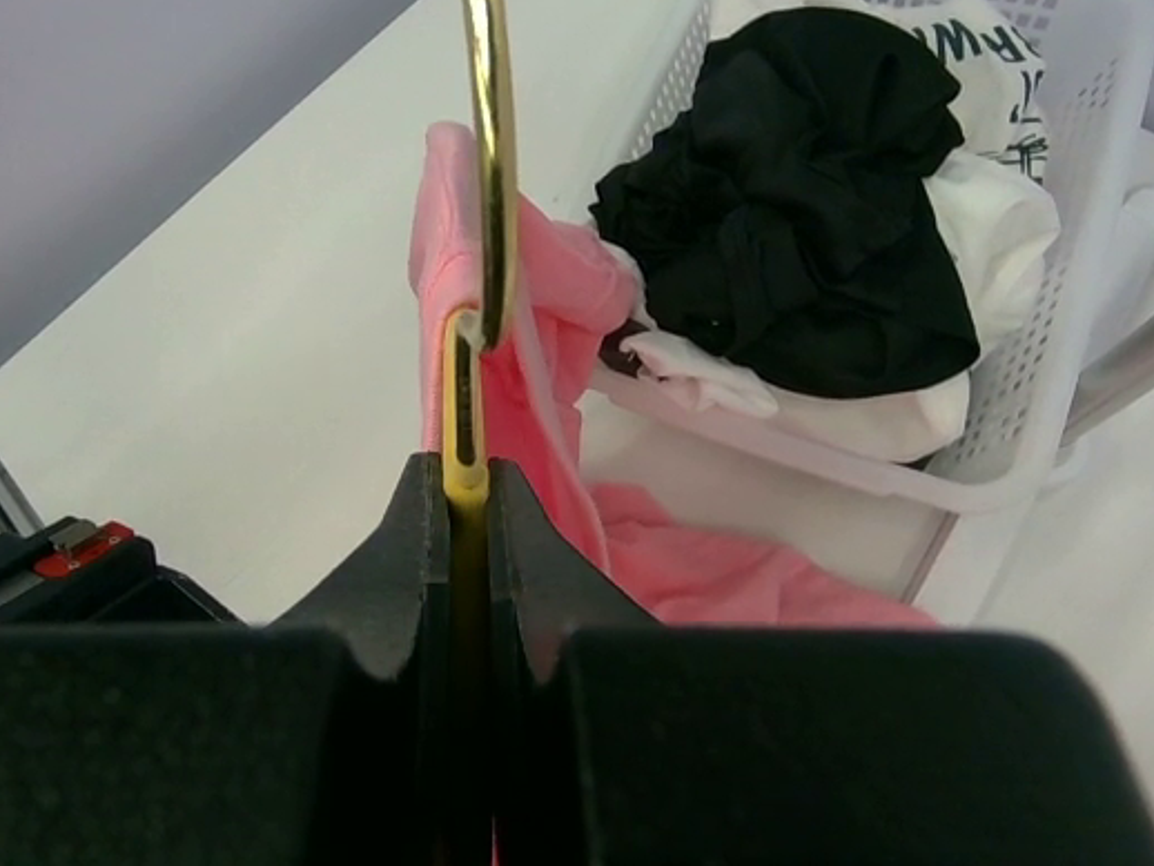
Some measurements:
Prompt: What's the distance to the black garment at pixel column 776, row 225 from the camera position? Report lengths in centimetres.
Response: 40.2 centimetres

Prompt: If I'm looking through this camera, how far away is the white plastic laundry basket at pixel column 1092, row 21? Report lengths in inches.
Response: 19.9 inches

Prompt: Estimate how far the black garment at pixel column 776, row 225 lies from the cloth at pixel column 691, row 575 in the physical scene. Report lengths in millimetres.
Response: 198 millimetres

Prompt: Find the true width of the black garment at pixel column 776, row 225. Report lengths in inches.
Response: 6.5 inches

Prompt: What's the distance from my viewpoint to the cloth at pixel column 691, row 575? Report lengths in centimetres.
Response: 48.0 centimetres

